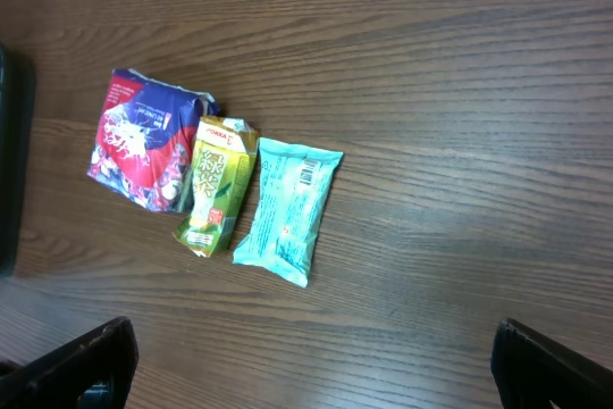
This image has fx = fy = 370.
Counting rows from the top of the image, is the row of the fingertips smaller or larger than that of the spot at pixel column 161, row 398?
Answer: Smaller.
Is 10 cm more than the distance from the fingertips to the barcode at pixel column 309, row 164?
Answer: No.
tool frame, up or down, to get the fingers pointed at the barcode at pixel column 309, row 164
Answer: Down.
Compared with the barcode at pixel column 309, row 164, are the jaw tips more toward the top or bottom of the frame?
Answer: Bottom.
